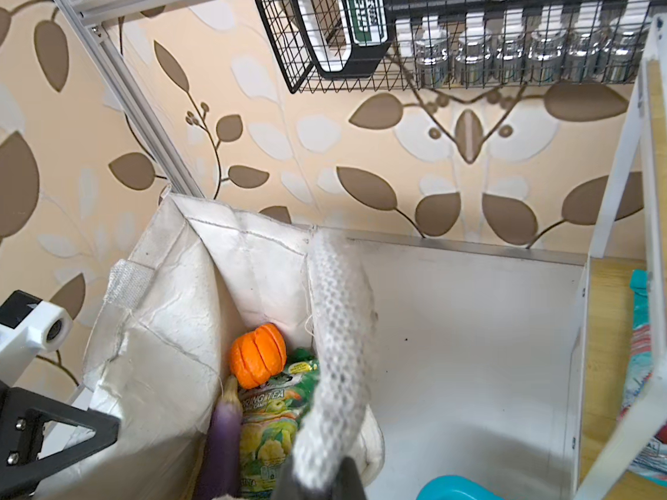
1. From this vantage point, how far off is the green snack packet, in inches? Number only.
16.0
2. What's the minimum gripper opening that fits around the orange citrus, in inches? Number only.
2.6
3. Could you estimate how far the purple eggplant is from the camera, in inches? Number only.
15.2
